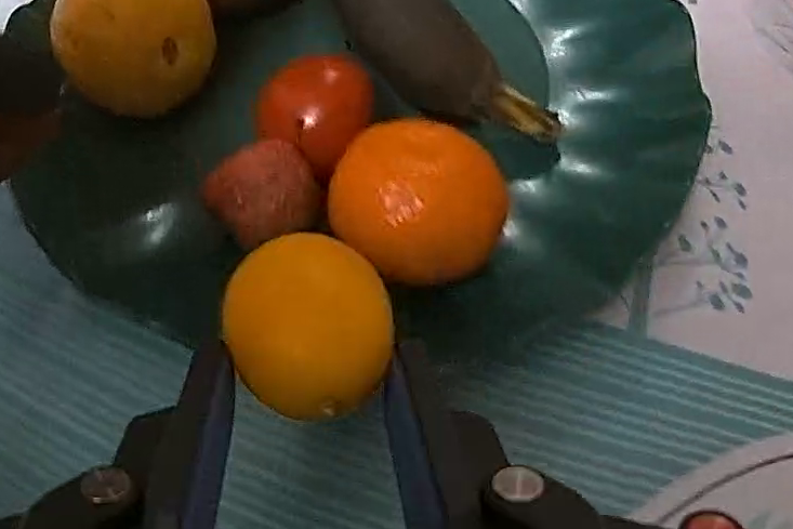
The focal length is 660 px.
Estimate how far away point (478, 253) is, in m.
0.157
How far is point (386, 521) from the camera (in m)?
0.149
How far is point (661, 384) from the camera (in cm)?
16.1
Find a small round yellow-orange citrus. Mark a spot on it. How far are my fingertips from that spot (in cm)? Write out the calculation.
Where the fingertips would meet: at (312, 368), depth ≈ 12.9 cm
Small round yellow-orange citrus: at (308, 325), depth ≈ 10.6 cm
Forward = object depth - fingertip depth = 10.6 - 12.9 = -2.3 cm
Right of the fingertips ≈ -0.1 cm
Down from the fingertips ≈ -1.4 cm
Total distance = √(forward² + right² + down²) = √((-2.3)² + (-0.1)² + (-1.4)²) = 2.7 cm
